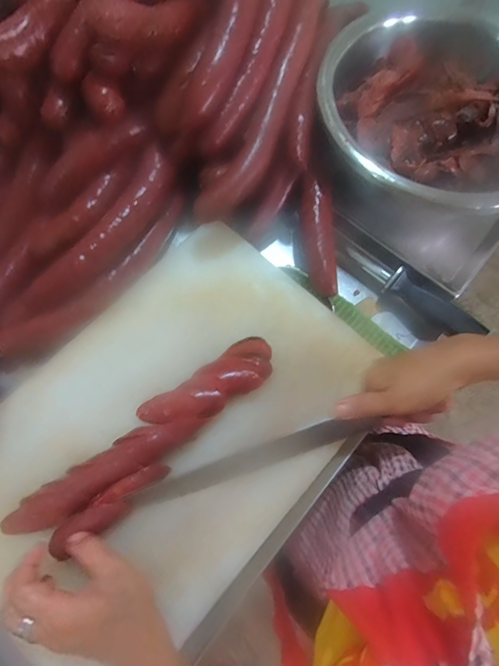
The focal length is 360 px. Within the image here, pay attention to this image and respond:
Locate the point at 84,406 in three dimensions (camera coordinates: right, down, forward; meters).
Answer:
(-0.179, 0.080, 0.391)

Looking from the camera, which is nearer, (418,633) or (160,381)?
(418,633)

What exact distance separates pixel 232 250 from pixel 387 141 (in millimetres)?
207

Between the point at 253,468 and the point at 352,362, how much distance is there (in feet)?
0.515

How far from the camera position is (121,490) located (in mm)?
334

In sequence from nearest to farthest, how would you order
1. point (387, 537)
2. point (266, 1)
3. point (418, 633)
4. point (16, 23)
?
point (418, 633) → point (387, 537) → point (16, 23) → point (266, 1)

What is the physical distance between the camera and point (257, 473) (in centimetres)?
37.7

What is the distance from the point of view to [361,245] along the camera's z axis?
460mm

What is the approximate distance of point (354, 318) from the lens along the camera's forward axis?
0.436 metres

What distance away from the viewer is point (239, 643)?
41.19 inches

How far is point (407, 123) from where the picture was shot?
0.412 m

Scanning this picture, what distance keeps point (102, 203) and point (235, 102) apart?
182mm

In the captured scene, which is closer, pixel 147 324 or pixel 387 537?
pixel 387 537

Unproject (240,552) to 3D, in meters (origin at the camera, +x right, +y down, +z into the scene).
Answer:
(-0.009, 0.214, 0.351)

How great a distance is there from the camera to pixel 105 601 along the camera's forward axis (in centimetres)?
27.9

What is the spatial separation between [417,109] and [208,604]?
557 mm

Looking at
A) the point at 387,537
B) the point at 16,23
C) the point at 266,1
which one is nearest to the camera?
the point at 387,537

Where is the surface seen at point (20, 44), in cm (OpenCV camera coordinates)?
(-22.0, -27.8, 34.7)

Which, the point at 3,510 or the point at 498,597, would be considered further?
the point at 3,510

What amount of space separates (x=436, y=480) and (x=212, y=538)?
22.4 cm

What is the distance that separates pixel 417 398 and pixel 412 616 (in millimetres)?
165

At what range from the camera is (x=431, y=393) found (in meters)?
0.307

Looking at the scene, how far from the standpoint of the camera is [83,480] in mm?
330
